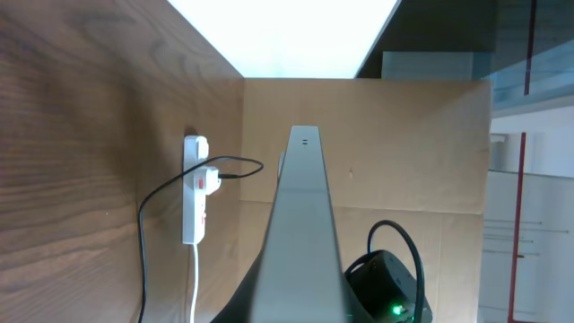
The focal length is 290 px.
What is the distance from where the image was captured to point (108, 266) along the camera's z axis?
1.141 ft

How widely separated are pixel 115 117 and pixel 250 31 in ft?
1.095

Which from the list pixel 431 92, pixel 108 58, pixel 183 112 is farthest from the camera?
pixel 431 92

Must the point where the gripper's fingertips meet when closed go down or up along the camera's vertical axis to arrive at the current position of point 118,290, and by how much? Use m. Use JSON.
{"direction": "down", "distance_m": 0.130}

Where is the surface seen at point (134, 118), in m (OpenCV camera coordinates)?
(-0.207, -0.058, 0.388)

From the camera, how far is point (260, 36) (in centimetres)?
59.6

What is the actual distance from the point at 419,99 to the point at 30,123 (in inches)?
36.08

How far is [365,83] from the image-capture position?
0.920 metres

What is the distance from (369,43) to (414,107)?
37.4 cm

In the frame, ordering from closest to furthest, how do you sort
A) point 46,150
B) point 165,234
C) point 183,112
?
point 46,150 → point 165,234 → point 183,112

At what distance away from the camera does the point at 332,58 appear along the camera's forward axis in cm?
72.9

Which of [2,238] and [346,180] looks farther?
[346,180]

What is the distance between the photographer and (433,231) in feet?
2.997

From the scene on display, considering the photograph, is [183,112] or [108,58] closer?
[108,58]

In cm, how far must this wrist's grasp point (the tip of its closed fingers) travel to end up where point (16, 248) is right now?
26.7

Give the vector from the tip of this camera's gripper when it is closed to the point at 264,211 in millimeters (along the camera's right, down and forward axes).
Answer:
(-84, 134, 897)

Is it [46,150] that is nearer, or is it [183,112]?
[46,150]

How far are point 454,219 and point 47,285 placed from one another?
977 mm

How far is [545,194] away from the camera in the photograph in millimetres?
2717

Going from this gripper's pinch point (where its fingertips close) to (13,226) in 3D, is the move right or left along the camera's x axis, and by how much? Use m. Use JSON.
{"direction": "left", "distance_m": 0.222}

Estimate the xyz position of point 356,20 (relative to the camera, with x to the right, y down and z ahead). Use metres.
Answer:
(0.117, -0.247, 0.505)

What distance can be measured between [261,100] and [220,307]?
64.2 cm

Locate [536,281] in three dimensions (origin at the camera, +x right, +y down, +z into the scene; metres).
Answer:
(2.356, 1.136, 2.744)

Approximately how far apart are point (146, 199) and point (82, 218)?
119mm

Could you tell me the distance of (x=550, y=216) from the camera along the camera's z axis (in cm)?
271.6

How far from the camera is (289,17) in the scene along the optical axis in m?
0.502

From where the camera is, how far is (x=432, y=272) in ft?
3.014
